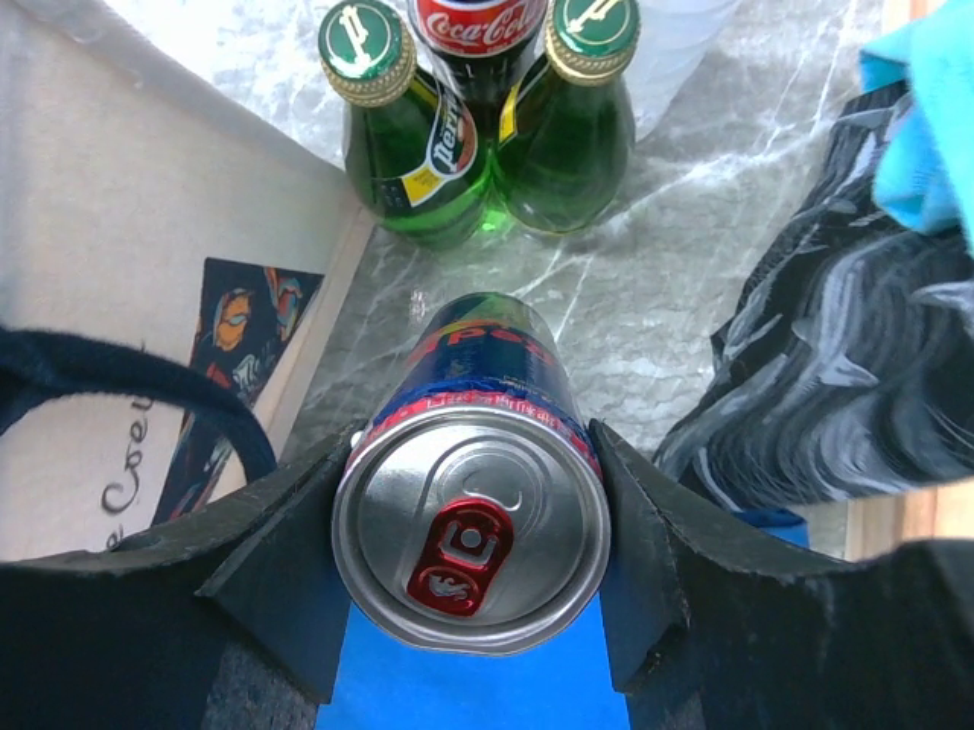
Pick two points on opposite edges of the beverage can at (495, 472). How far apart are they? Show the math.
Actual size ≈ 5.1 cm
Opposite edges: (332, 532), (588, 439)
Apparent size = √((588 − 332)² + (532 − 439)²) = 272 px
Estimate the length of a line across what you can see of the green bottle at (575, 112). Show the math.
Actual size ≈ 5.2 cm
Opposite edges: (507, 100), (634, 124)
Apparent size = √((634 − 507)² + (124 − 100)²) = 129 px
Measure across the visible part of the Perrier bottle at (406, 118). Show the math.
Actual size ≈ 4.7 cm
Opposite edges: (346, 145), (457, 97)
Apparent size = √((457 − 346)² + (145 − 97)²) = 121 px
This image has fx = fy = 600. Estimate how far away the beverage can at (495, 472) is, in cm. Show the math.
Depth = focal length × actual size ÷ apparent size = 600 × 5.1 ÷ 272 = 11.2 cm
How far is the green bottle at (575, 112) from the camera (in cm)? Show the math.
Depth = focal length × actual size ÷ apparent size = 600 × 5.2 ÷ 129 = 24.2 cm
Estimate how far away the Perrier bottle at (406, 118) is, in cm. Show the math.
Depth = focal length × actual size ÷ apparent size = 600 × 4.7 ÷ 121 = 23.3 cm
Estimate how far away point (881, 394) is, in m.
0.157
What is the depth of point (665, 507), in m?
0.090
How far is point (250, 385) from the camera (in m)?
0.266
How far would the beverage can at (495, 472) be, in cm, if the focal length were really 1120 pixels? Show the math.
Depth = focal length × actual size ÷ apparent size = 1120 × 5.1 ÷ 272 = 21.0 cm
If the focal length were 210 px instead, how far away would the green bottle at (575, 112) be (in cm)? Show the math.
Depth = focal length × actual size ÷ apparent size = 210 × 5.2 ÷ 129 = 8.5 cm
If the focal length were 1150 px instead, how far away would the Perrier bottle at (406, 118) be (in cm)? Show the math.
Depth = focal length × actual size ÷ apparent size = 1150 × 4.7 ÷ 121 = 44.7 cm
